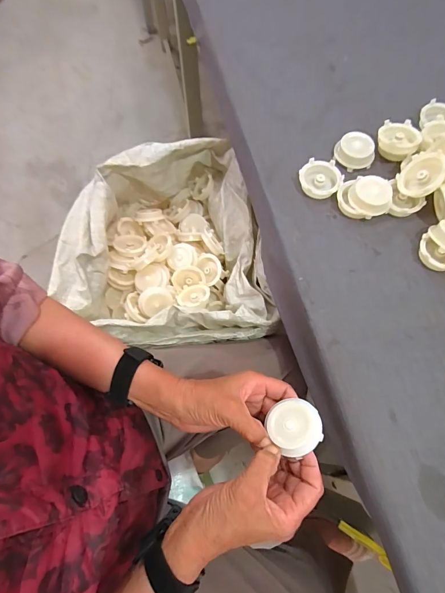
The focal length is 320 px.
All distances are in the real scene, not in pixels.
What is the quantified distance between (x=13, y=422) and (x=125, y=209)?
56.7cm

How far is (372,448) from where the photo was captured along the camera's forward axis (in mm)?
322

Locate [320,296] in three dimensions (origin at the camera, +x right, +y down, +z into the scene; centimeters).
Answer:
(12.7, 0.7, 40.7)

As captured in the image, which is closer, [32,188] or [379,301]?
[379,301]

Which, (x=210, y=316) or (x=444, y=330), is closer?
(x=444, y=330)

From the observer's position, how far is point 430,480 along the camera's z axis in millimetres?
303

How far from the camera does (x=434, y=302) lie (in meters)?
0.398

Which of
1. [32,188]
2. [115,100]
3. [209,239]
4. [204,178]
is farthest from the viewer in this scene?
[115,100]

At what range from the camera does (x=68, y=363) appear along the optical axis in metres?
0.336

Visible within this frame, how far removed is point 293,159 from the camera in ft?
1.682

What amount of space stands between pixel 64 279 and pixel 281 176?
0.372m

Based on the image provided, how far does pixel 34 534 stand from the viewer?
0.196 metres

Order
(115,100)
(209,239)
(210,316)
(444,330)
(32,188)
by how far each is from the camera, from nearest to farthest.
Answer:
(444,330) < (210,316) < (209,239) < (32,188) < (115,100)

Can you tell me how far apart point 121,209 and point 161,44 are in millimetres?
1478

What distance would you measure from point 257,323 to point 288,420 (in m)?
0.193

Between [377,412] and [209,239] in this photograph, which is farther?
[209,239]

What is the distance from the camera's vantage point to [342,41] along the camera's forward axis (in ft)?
2.011

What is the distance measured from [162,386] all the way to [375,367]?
0.246 meters

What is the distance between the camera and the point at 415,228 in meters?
0.451

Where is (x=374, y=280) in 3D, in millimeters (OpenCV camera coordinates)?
(199, -14, 413)

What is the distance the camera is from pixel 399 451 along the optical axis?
31.6 centimetres

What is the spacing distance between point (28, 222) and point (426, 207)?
1401mm

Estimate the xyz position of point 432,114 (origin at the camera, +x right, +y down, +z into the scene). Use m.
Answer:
(0.327, -0.268, 0.534)
